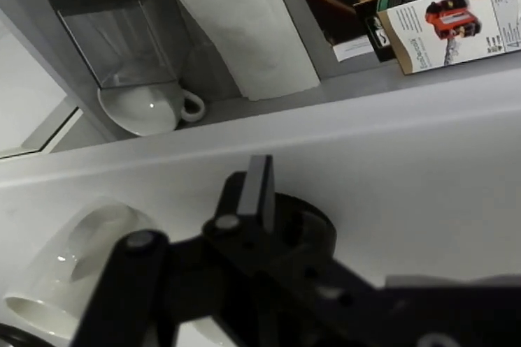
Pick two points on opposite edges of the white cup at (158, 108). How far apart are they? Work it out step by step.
Physical size: about 12.0 cm
Edges: (106, 114), (204, 104)
Size in pixels = sqrt((204 - 106)^2 + (114 - 104)^2) = 99 px
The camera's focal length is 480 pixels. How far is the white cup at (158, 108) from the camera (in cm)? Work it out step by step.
Depth = focal length * physical size / size in pixels = 480 * 12.0 / 99 = 58.2 cm
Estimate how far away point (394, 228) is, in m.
0.357
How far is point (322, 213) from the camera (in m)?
0.364
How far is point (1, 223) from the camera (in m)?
0.518
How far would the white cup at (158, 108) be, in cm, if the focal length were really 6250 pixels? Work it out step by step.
Depth = focal length * physical size / size in pixels = 6250 * 12.0 / 99 = 757.6 cm
